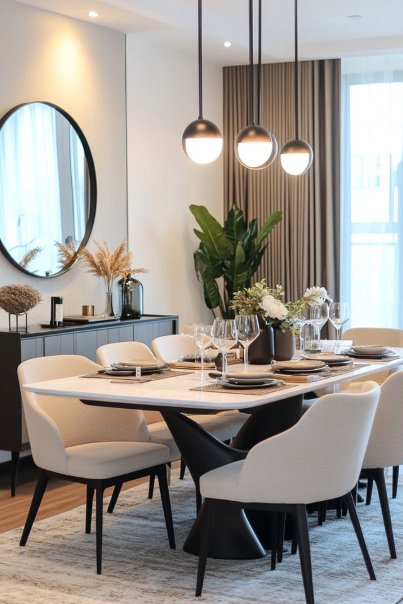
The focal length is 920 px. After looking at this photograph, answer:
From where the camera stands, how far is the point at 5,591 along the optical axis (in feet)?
11.0

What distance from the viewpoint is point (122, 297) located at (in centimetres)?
600

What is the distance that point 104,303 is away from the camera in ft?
20.4

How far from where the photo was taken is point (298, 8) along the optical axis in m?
6.19

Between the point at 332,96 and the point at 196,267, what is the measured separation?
5.93 feet

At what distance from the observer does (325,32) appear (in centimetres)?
695

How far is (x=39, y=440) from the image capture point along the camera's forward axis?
3695 mm

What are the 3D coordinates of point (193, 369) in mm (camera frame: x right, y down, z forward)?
(-35, 296, 4019)

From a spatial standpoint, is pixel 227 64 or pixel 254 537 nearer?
pixel 254 537

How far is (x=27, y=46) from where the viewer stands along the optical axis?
552cm

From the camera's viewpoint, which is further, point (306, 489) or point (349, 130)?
point (349, 130)

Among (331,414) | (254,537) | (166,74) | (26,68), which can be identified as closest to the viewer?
(331,414)

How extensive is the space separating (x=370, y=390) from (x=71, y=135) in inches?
128

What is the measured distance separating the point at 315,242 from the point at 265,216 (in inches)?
19.8

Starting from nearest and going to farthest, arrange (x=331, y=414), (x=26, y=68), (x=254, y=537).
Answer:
(x=331, y=414), (x=254, y=537), (x=26, y=68)

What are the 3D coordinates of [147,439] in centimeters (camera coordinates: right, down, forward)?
(-25, 64, 423)

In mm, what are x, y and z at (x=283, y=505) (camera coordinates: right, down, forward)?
(286, 708, 3179)

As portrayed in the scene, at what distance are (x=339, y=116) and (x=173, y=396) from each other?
476cm

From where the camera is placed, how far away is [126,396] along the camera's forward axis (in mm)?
3286

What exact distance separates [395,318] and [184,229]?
6.09 feet

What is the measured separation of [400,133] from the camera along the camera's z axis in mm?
7337

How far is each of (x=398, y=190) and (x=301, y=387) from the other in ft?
13.9

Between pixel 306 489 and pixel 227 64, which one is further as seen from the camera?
pixel 227 64
